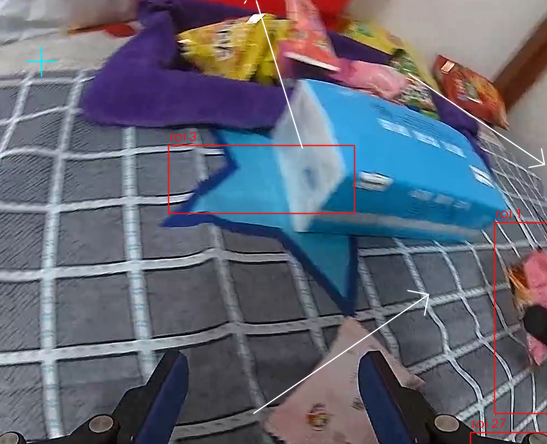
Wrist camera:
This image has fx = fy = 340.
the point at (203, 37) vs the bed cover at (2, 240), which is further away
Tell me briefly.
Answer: The point at (203, 37).
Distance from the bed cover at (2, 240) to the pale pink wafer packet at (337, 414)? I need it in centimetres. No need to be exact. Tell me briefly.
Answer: Roughly 17 centimeters.
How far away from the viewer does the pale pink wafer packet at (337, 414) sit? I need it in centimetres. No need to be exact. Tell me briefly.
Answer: Depth: 12 centimeters.
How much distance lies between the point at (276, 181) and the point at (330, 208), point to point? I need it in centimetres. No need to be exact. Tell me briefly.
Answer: ~5 centimeters
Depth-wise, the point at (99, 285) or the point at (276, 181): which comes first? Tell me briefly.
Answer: The point at (99, 285), I think.
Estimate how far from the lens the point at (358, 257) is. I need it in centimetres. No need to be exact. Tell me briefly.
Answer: About 20 centimeters.
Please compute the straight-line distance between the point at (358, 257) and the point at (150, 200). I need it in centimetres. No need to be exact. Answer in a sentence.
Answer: It comes to 12 centimeters.
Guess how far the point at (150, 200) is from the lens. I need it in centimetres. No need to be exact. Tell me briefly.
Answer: Roughly 17 centimeters.
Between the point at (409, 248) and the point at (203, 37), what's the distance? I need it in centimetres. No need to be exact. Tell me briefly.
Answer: Close to 22 centimeters.
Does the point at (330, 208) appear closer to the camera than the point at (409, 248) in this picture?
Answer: yep
